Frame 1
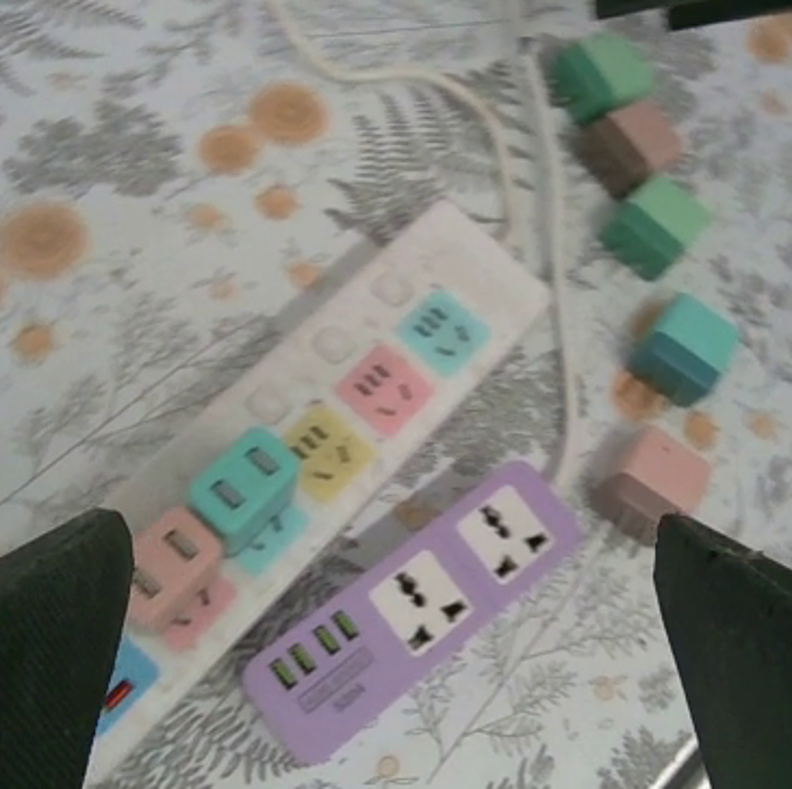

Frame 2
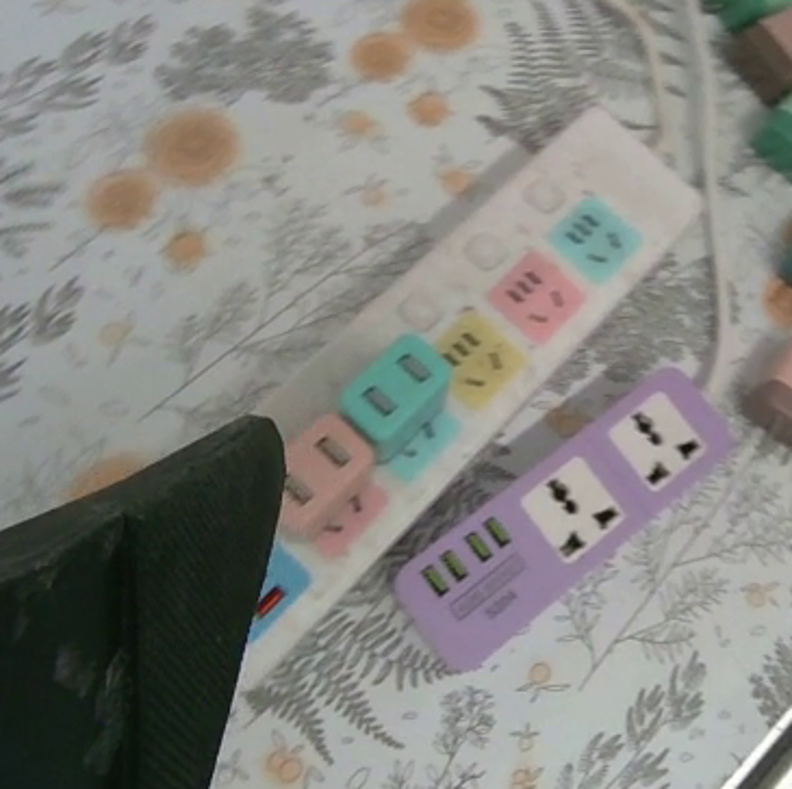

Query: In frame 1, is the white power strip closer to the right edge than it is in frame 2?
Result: no
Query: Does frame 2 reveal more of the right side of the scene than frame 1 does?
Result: no
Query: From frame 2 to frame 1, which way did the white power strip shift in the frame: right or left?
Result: left
